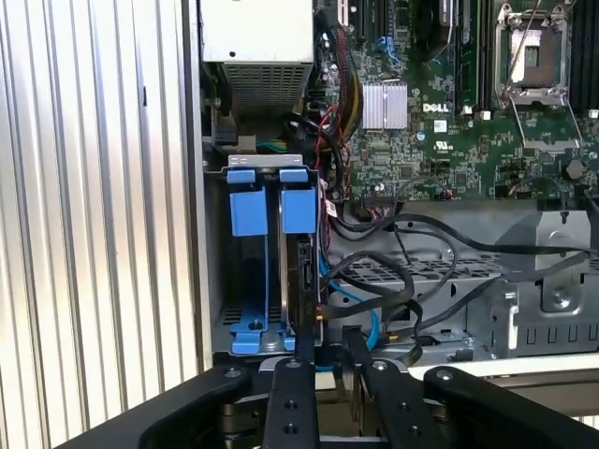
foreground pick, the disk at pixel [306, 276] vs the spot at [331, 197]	The disk at pixel [306, 276]
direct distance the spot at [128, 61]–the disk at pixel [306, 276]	27.6 centimetres
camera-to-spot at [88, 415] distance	36.3 centimetres
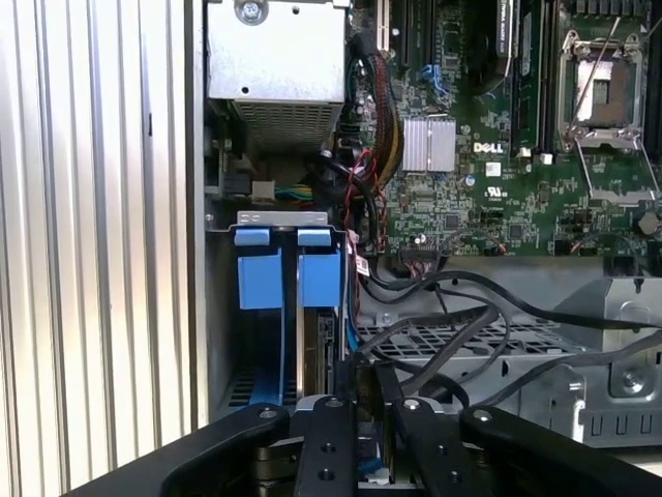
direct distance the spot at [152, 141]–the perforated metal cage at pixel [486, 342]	31.1 centimetres
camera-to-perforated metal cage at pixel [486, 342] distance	30.9 centimetres
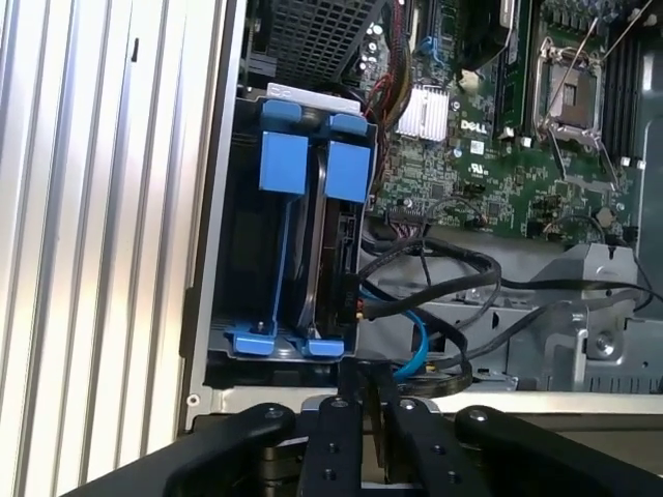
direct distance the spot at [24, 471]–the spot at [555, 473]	33.6 centimetres
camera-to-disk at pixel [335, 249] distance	19.2 centimetres
